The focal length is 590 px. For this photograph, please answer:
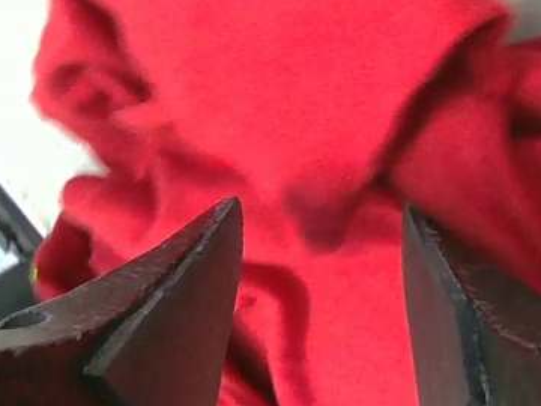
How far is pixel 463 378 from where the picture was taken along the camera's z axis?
74 mm

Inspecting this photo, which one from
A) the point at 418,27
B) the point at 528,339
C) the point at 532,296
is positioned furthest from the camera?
the point at 418,27

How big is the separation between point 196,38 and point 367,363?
133 millimetres

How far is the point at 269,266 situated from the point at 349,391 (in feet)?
0.200

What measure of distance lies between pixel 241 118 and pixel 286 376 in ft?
0.482

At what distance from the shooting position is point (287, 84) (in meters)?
0.138

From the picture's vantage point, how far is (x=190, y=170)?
213 mm

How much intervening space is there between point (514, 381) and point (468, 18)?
0.222 ft

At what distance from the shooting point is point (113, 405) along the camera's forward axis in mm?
75

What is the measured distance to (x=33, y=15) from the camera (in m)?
0.308

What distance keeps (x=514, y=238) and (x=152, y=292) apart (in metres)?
0.073

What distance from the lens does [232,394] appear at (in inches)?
11.02

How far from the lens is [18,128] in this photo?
42.5 cm

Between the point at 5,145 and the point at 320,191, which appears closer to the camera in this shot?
the point at 320,191

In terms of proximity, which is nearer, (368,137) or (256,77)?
(368,137)

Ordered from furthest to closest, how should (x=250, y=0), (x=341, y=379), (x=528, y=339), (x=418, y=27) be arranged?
(x=341, y=379) > (x=250, y=0) > (x=418, y=27) > (x=528, y=339)

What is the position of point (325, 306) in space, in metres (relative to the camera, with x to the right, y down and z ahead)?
(0.021, 0.038, 0.223)

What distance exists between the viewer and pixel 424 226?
0.395 feet

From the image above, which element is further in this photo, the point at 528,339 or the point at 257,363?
the point at 257,363

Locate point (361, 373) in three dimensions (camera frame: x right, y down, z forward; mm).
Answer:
(35, 64, 228)

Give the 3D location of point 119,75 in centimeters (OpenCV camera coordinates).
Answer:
(-5.8, -4.9, 23.3)

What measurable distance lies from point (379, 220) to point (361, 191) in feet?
0.099

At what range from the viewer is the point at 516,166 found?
11.4cm
